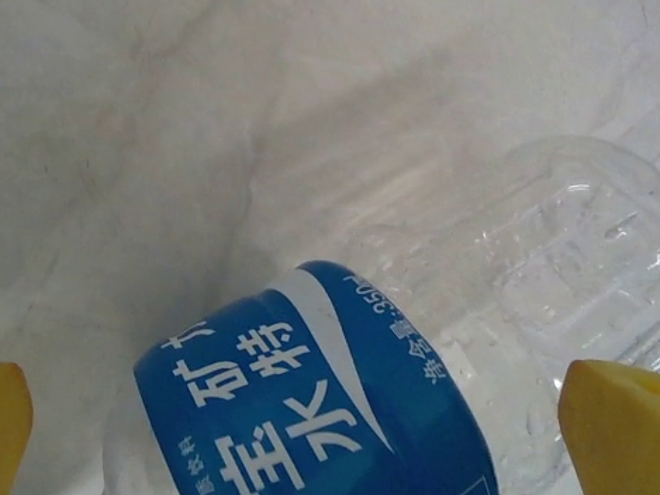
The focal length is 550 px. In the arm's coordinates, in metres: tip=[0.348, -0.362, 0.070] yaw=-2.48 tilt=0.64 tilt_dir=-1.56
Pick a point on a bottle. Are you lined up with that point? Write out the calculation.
Bottle: pixel (424, 364)
Where the gripper would land, going straight down: (293, 393)
Gap right in the picture ≈ 0.019 m
Gap up in the picture ≈ 0.005 m
Picture right, in the arm's axes = (cos(yaw), sin(yaw)) = (cos(-2.48), sin(-2.48)) = (-0.789, -0.614)
Picture up, in the arm's axes = (-sin(yaw), cos(yaw)) = (0.614, -0.789)
Move = gap right * picture right + gap up * picture up = 0.019 * (-0.789, -0.614) + 0.005 * (0.614, -0.789) = (-0.012, -0.016) m
New position = tip + move = (0.348, -0.362) + (-0.012, -0.016) = (0.336, -0.378) m
Distance to move = sqrt((-0.012)^2 + (-0.016)^2) = 0.02000 m
Lined up (within 0.02 m)? 0.02000 >= 0.02, so no
